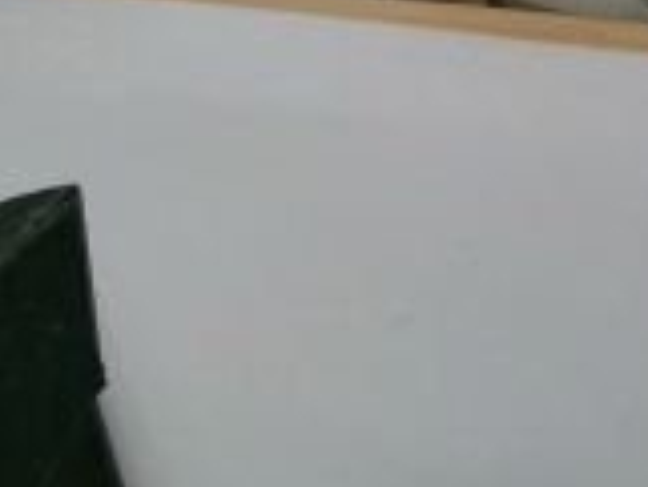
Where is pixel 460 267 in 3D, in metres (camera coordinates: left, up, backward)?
(-0.044, -0.007, -0.276)

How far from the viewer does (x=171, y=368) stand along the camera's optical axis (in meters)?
0.25

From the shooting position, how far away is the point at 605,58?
39.7 cm

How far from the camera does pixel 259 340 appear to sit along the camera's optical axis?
0.26 metres

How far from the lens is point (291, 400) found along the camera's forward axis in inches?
9.27

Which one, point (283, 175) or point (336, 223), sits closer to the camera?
point (336, 223)

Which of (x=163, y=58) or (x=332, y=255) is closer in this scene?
(x=332, y=255)

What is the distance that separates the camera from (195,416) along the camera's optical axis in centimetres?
23.4

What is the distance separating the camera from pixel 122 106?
1.305 feet

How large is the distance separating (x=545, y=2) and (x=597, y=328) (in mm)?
1793

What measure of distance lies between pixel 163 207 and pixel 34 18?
246mm

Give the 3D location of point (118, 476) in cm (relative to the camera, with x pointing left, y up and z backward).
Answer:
(4.7, -5.4, -21.4)

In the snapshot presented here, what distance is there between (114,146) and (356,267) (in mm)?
135

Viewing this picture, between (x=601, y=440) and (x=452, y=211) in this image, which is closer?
(x=601, y=440)

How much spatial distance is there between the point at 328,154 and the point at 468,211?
0.07 m

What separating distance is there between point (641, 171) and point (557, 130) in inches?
1.71

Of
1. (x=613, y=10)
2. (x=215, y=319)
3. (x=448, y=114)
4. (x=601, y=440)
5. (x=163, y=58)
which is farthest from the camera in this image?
(x=613, y=10)

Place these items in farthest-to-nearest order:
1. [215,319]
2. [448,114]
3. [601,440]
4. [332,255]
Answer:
[448,114], [332,255], [215,319], [601,440]

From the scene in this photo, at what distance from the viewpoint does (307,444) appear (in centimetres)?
22.2

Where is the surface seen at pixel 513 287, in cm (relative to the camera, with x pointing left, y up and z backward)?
(-5.8, -1.3, -26.4)

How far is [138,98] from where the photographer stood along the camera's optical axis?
402 mm

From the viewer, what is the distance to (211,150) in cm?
35.4

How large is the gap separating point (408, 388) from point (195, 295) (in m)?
0.08
